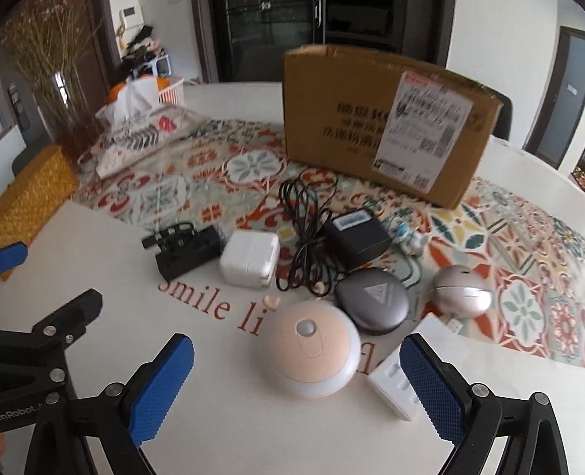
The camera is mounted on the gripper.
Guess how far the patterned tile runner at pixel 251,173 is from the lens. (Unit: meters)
about 0.329 meters
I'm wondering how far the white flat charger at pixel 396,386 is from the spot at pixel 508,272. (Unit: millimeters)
about 203 millimeters
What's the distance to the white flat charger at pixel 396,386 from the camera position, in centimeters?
about 14.1 centimeters
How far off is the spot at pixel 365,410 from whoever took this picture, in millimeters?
about 145 millimeters
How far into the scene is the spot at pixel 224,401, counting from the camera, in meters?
about 0.154 meters
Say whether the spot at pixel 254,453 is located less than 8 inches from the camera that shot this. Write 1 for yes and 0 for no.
1
